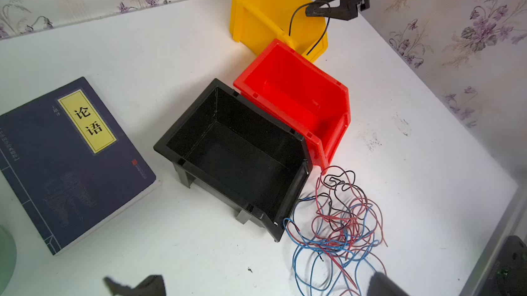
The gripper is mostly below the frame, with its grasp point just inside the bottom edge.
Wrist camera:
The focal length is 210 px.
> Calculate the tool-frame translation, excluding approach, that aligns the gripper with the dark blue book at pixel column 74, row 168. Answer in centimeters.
Left 23.9 cm and down 3.6 cm.
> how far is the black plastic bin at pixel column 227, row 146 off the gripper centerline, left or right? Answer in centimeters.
Left 6.1 cm.
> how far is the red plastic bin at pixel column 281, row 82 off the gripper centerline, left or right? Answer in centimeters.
Right 2.8 cm.
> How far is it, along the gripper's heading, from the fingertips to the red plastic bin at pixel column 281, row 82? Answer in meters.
0.338 m.
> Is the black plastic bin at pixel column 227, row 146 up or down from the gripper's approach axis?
Down.
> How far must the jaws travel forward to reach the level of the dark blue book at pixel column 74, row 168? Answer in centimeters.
17.0 cm.
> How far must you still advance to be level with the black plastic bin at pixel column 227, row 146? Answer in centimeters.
24.5 cm.
